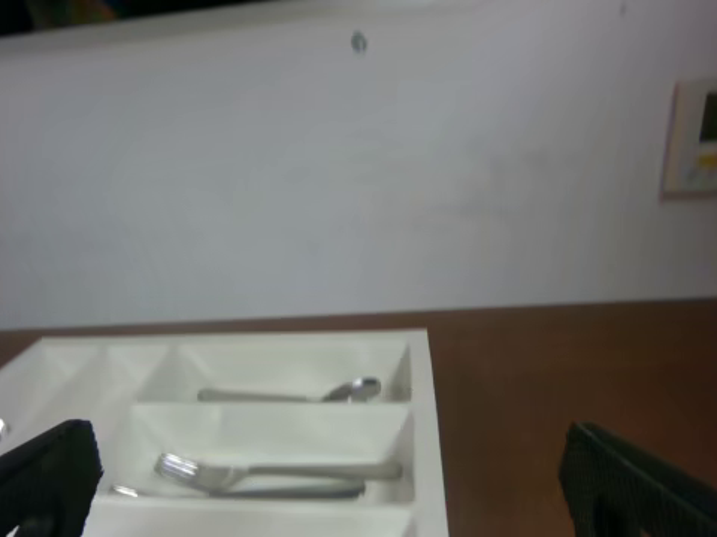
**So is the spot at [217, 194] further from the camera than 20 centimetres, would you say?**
Yes.

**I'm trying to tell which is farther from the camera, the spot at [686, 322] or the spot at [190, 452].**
The spot at [686, 322].

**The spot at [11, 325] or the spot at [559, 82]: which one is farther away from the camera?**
The spot at [11, 325].

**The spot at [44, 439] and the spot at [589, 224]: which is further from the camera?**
The spot at [589, 224].

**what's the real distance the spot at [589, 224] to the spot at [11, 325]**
Approximately 81.4 centimetres.

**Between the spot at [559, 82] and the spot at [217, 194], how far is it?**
Approximately 42.0 centimetres.

